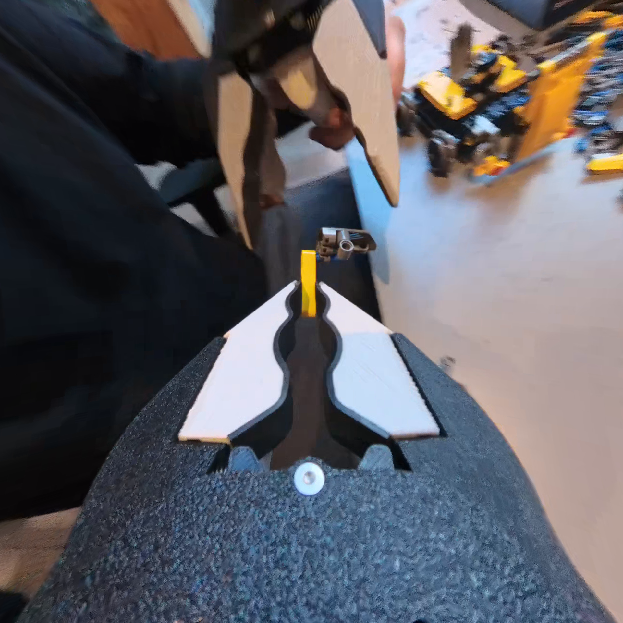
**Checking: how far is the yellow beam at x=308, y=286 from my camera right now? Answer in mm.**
approx. 147 mm

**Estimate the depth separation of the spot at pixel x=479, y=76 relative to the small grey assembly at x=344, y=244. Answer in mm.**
approx. 101 mm

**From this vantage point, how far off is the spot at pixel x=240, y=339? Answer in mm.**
approx. 94 mm

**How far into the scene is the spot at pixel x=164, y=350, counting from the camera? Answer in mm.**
approx. 269 mm

